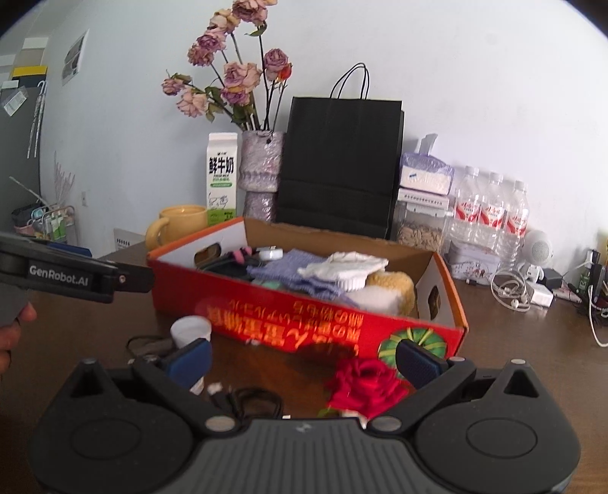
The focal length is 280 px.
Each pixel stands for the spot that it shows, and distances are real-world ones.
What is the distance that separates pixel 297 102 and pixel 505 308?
0.59m

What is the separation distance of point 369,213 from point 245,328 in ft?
1.28

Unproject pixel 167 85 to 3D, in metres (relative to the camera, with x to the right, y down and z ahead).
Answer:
(-0.360, -0.493, 0.550)

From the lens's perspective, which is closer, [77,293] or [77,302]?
[77,293]

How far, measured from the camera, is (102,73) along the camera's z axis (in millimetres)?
894

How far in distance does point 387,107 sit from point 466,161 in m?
0.23

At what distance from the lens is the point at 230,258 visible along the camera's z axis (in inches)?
14.30

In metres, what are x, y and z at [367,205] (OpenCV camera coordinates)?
(0.127, -0.140, 0.555)

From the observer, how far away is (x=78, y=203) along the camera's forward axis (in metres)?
1.27

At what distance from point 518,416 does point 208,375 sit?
0.23m

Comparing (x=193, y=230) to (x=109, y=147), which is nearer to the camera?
(x=193, y=230)

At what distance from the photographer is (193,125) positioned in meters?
0.79

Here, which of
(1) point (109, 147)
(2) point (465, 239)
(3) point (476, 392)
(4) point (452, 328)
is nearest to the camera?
(3) point (476, 392)

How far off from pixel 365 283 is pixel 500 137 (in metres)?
0.52

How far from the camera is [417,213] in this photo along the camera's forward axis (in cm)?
50.8

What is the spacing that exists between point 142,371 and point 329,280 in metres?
0.22

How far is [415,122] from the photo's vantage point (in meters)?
0.55

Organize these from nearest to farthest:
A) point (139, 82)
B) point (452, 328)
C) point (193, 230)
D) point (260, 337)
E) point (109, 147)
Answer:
point (452, 328)
point (260, 337)
point (193, 230)
point (139, 82)
point (109, 147)

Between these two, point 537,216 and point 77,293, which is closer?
point 77,293

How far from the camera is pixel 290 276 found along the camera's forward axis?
0.909ft

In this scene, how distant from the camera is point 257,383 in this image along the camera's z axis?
8.91 inches

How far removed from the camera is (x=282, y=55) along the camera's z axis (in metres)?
0.45

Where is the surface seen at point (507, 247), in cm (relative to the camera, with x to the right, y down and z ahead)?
(45.6, -6.0, 51.5)
